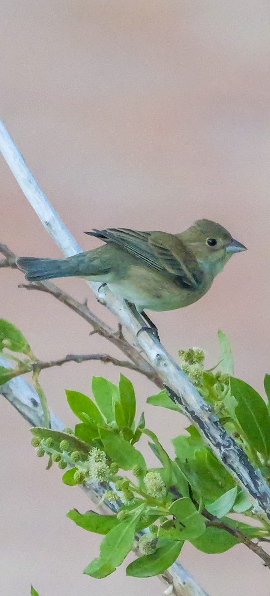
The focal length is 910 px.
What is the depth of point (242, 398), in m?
0.332
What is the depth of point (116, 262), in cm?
49.8
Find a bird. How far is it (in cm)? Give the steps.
Pixel: (147, 265)
Edges: (20, 267), (245, 250)
Size in the image = √((245 − 20)² + (267 − 250)²) = 226 px
True size ≈ 12.7 cm
Depth = focal length × true size / size in the image = 910 × 12.7 / 226 = 51.1 cm
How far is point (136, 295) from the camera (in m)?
0.479
